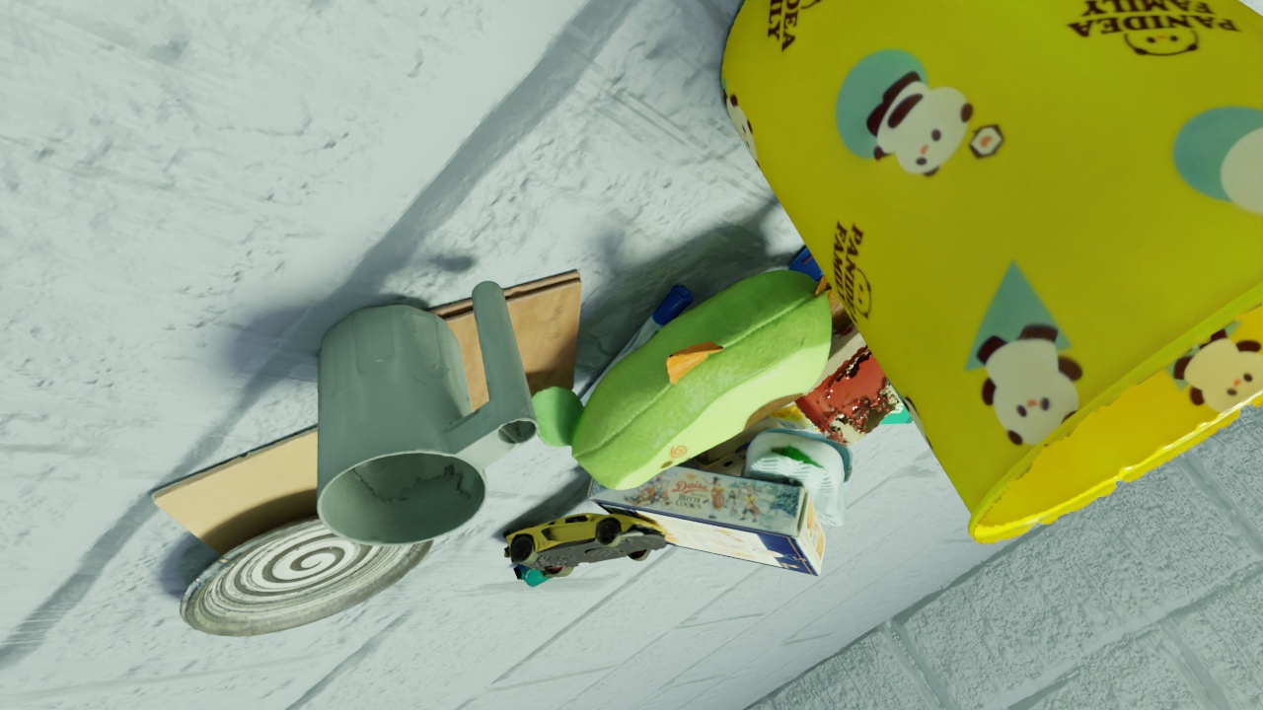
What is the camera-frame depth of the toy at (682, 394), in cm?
59.7
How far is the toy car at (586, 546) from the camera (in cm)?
80.8
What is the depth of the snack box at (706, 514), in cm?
81.3
